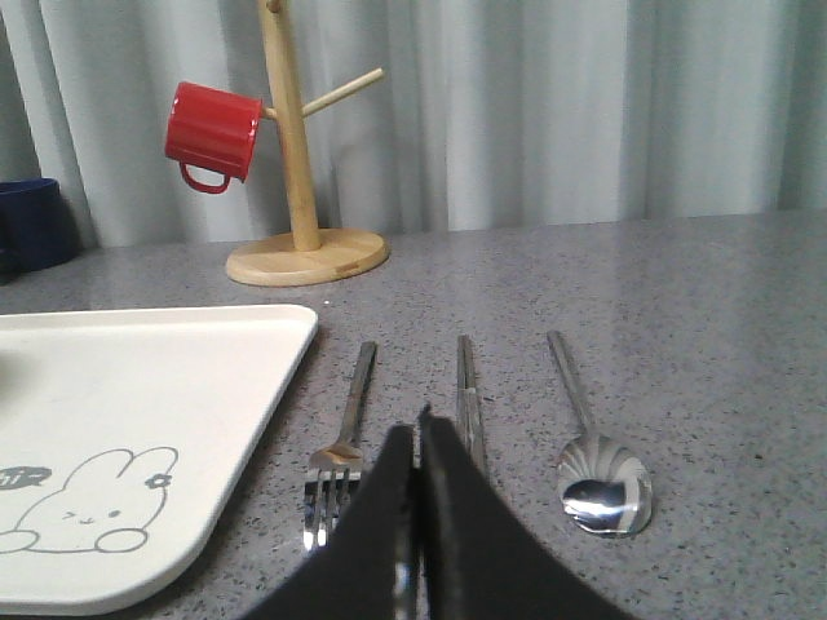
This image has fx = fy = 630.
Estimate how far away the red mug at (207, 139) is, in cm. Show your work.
Real size ≈ 6.7 cm
Endpoints: (167, 129), (252, 151)
Size in pixels = sqrt((252 - 167)^2 + (151 - 129)^2) = 88 px
Depth = focal length * real size / size in pixels = 630 * 6.7 / 88 = 48.0 cm
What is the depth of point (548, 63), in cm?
61.5
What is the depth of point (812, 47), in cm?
60.1
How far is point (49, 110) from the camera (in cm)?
66.1
